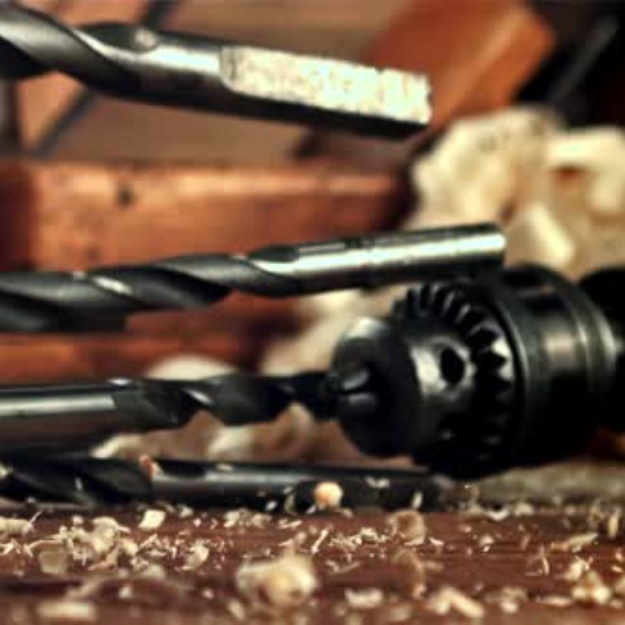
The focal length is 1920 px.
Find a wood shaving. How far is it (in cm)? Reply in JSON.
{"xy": [279, 580], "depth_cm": 26.6}
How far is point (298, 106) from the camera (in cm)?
33.7
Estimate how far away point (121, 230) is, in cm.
47.0
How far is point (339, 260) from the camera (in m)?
0.336
